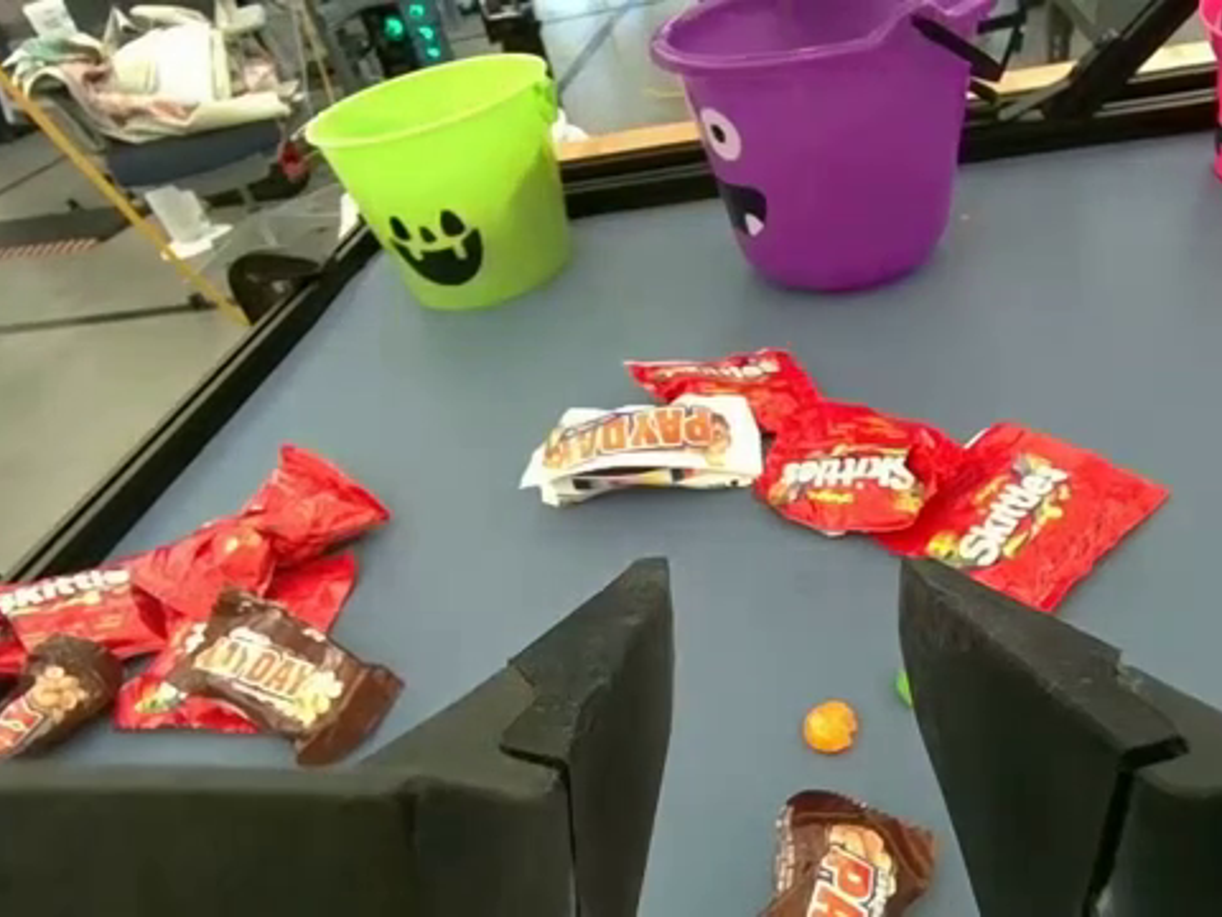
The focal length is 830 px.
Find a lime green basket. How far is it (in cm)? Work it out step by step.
Location: (431, 141)
Edge pixels: (367, 221), (553, 151)
Apparent size = √((553 − 367)² + (221 − 151)²) = 199 px
Physical size ≈ 11.7 cm
Distance = focal length × physical size ÷ apparent size = 830 × 11.7 ÷ 199 = 48.8 cm
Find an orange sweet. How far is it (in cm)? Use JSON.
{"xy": [833, 722], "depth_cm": 24.8}
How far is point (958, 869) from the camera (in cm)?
21.4
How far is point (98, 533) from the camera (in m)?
0.391
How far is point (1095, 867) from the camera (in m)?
0.062
